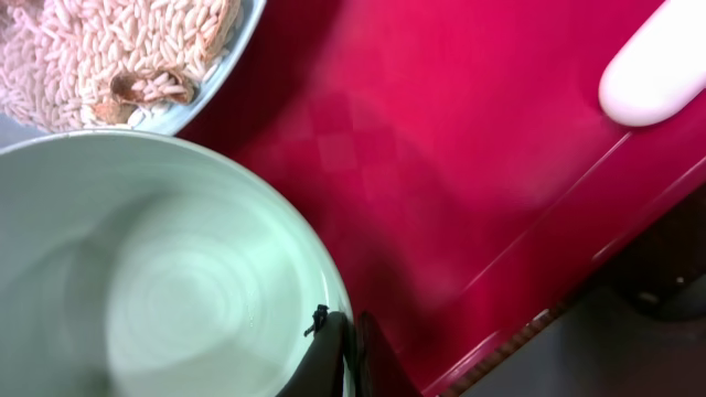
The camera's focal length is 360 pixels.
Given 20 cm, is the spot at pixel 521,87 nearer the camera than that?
Yes
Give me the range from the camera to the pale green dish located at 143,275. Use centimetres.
13.2 cm
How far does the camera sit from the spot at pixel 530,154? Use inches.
4.3 in
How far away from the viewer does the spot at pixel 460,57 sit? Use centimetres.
10.4 cm
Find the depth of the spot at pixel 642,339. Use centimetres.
10.1 cm
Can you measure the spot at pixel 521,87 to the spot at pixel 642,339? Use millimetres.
80 mm
